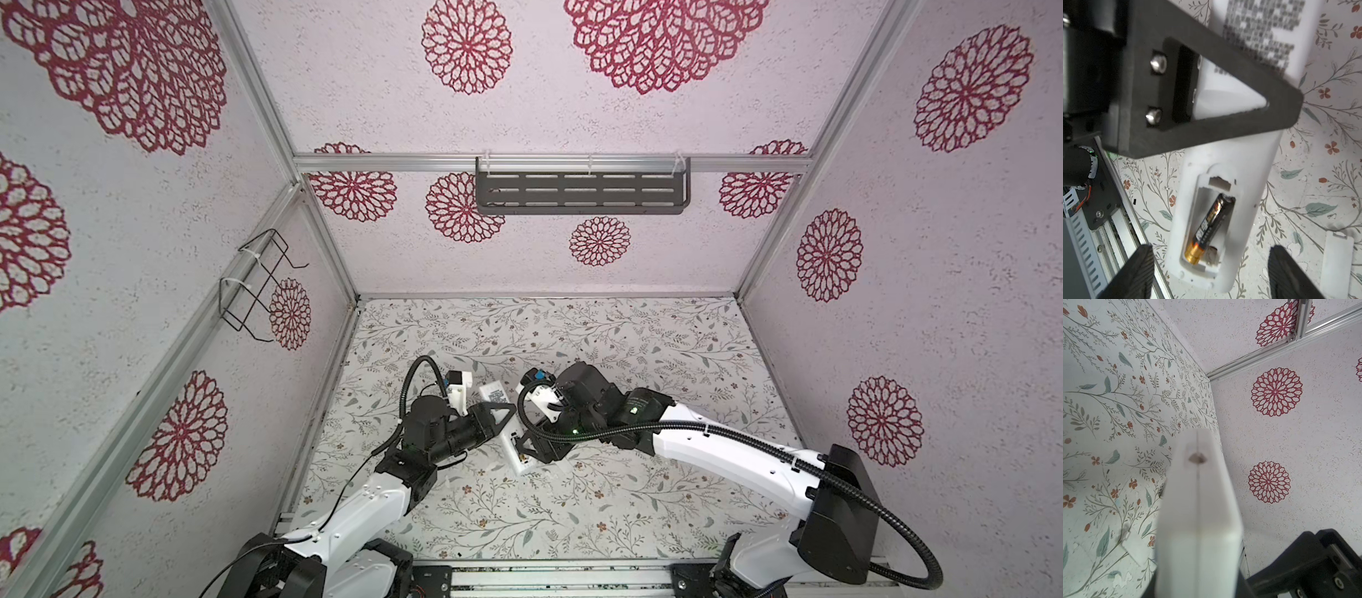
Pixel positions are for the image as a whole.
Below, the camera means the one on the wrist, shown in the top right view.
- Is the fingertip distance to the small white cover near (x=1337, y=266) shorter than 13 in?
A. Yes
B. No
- A.
